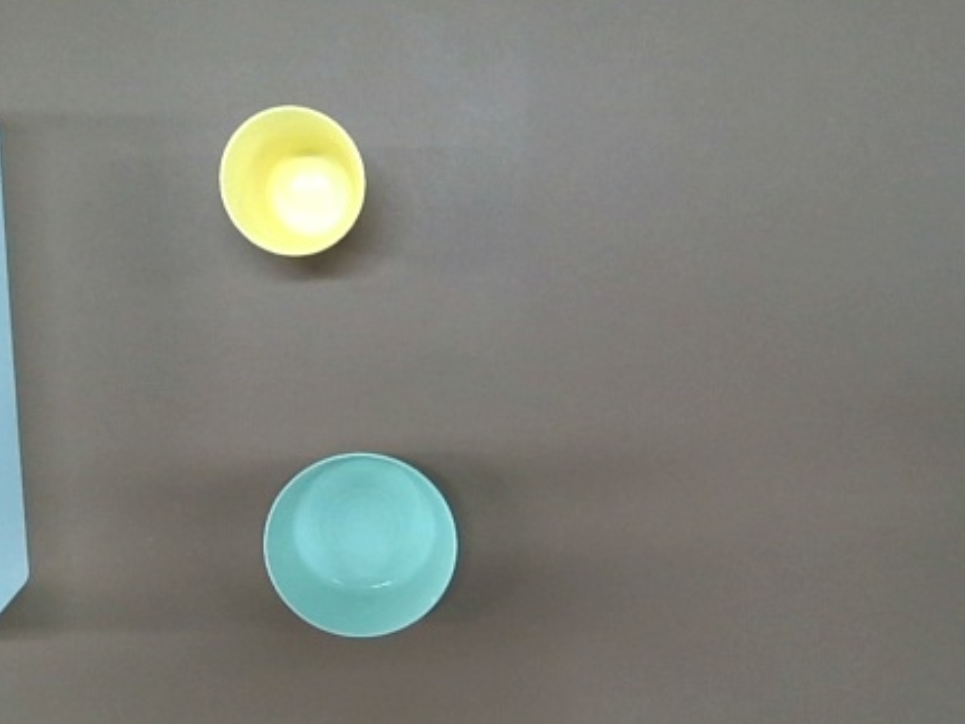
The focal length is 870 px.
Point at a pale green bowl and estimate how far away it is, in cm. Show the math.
Position in the image: (360, 546)
Endpoints: (264, 546), (456, 546)
Size in pixels = 456 - 264 = 192 px
Real size ≈ 12.2 cm
Distance from the camera = focal length · real size / size in pixels = 870 · 12.2 / 192 = 55.3 cm
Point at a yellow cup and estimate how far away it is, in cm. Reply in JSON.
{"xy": [293, 182], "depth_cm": 52.9}
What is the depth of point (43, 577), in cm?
58.1
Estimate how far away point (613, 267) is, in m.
0.550
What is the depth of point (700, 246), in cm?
54.9
